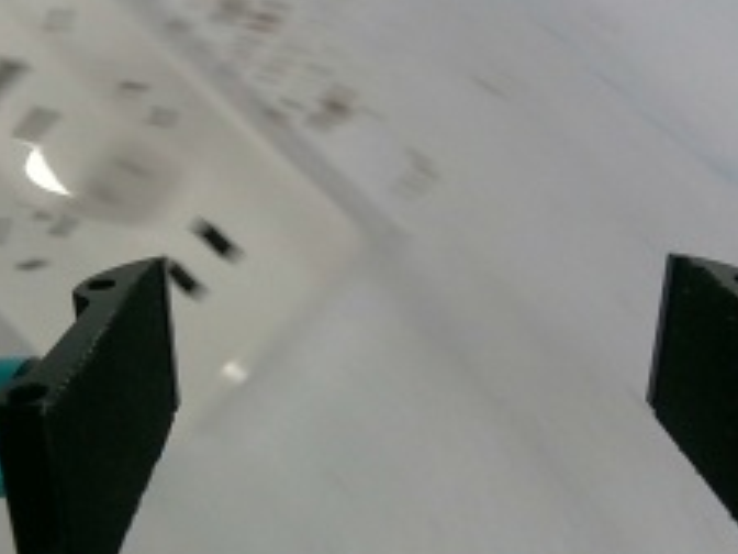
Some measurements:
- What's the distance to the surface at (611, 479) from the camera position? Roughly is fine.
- Roughly 21 centimetres
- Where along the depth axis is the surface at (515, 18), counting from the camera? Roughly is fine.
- Roughly 22 centimetres
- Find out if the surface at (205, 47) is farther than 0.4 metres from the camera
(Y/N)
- N
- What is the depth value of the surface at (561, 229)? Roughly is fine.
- Roughly 21 centimetres
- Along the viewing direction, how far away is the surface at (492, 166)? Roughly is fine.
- Roughly 22 centimetres
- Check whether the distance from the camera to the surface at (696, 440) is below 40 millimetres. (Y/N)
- N
